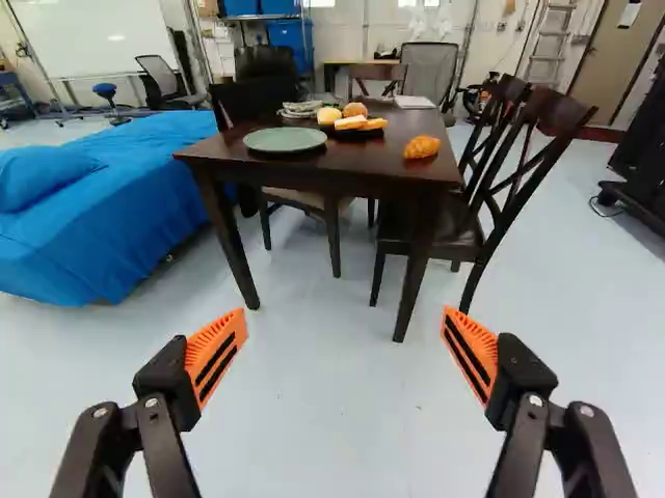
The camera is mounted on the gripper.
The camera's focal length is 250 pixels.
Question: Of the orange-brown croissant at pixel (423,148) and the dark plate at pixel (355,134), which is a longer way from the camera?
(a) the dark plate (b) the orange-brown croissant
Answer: (a)

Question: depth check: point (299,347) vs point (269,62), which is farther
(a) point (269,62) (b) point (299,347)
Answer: (a)

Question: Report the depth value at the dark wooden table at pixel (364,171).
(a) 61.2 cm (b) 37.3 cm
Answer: (a)

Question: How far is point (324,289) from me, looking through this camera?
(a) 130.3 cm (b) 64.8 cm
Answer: (a)

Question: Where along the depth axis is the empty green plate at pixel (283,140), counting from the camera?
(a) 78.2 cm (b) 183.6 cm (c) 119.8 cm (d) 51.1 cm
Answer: (a)

